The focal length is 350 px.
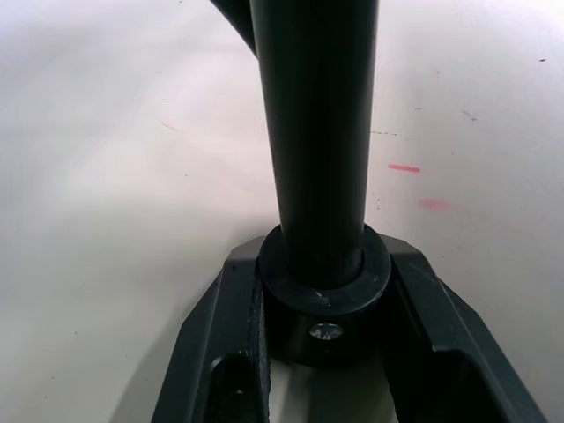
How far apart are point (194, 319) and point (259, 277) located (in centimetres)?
1.5

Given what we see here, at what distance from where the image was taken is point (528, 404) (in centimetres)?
5.5

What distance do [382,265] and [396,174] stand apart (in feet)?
0.236

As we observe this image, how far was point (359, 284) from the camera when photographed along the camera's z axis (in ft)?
0.222

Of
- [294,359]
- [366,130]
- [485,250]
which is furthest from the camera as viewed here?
[485,250]

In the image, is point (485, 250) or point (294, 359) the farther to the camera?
point (485, 250)

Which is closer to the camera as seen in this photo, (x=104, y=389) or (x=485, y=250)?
(x=104, y=389)

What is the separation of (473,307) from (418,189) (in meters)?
0.046

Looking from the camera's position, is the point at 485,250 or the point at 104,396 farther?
the point at 485,250

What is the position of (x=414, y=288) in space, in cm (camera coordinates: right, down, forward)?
(2.5, 1.5, 6.5)

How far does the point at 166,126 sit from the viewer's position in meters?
0.153

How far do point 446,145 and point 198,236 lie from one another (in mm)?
105

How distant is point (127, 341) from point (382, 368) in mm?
66

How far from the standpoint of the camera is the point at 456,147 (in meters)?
0.141

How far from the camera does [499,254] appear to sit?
109mm

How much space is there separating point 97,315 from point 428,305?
0.086 metres

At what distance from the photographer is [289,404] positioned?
0.081 meters

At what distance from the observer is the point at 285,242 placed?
0.068m

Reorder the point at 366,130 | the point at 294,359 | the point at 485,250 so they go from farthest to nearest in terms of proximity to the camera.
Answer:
the point at 485,250 > the point at 294,359 > the point at 366,130

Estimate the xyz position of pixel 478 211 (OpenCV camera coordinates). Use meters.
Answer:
(0.068, 0.000, 0.120)

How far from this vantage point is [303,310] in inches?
2.57

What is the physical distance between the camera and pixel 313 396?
3.23 inches

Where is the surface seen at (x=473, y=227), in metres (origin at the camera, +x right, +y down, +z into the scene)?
(0.064, 0.006, 0.115)
